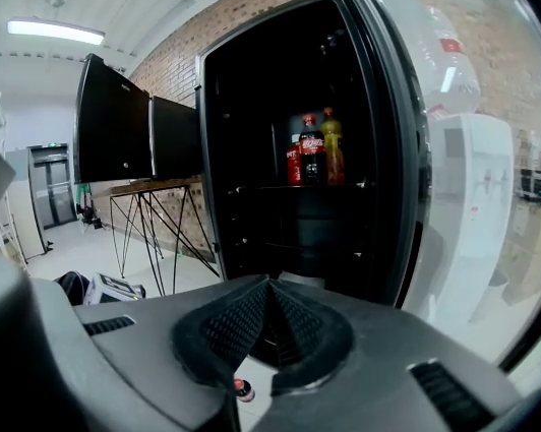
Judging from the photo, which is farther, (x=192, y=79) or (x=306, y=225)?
(x=192, y=79)

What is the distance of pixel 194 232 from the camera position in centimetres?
143.9

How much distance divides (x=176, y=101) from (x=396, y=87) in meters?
1.732

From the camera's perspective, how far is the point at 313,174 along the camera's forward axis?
0.348 meters

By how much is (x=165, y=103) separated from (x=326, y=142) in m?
1.011

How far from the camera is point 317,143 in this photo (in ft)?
1.088

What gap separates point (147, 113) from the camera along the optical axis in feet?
2.064

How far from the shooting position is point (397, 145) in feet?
0.415

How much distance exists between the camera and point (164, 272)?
1357mm

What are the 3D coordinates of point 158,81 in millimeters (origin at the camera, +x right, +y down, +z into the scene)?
(-1304, -1495, 1127)

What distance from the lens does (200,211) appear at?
1.332 m

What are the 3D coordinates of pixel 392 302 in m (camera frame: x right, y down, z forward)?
(0.168, 0.125, 0.169)

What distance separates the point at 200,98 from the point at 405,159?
40.8 centimetres

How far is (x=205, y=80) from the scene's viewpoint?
269 mm

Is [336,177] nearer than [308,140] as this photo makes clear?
No

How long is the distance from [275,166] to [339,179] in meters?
0.251

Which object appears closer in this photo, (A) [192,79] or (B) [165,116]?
(B) [165,116]
